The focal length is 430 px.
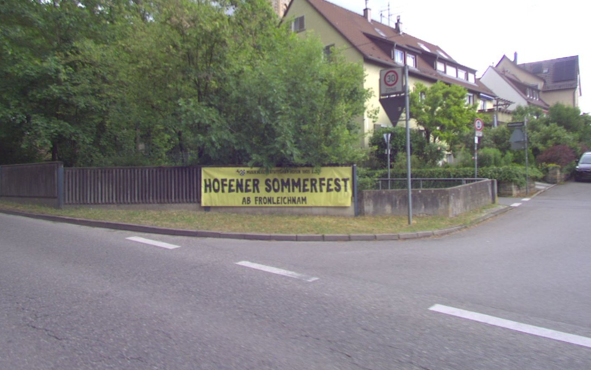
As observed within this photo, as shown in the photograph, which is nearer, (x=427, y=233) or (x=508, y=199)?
(x=427, y=233)

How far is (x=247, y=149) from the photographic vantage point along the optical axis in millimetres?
11689

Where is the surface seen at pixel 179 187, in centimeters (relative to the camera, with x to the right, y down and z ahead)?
(-308, 6, 1136)

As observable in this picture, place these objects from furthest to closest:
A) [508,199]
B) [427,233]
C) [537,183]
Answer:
[537,183]
[508,199]
[427,233]

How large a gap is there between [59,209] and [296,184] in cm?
628

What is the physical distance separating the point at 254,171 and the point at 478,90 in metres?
34.1

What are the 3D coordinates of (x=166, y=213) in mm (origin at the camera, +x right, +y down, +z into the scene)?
(-3213, 676, 10582)

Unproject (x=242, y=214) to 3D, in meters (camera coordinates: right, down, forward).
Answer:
(-1.41, 0.74, 11.34)

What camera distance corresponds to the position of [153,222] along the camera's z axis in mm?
9221

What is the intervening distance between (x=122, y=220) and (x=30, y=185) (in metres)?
5.00

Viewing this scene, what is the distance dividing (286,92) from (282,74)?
2.82 ft

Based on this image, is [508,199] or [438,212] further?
[508,199]

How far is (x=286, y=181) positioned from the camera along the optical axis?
11240mm

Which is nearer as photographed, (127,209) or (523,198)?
(127,209)

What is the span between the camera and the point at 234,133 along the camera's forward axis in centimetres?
1163

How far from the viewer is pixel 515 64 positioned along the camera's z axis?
58594mm

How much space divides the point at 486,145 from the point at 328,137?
49.0 ft

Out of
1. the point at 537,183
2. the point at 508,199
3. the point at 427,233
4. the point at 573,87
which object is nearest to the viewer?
the point at 427,233

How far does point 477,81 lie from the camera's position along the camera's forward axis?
42454 mm

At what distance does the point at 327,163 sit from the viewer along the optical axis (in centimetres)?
1127

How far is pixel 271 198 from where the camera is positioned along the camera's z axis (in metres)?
11.3

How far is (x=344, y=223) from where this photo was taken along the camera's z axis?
963cm

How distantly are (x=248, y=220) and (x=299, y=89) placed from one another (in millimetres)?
4798
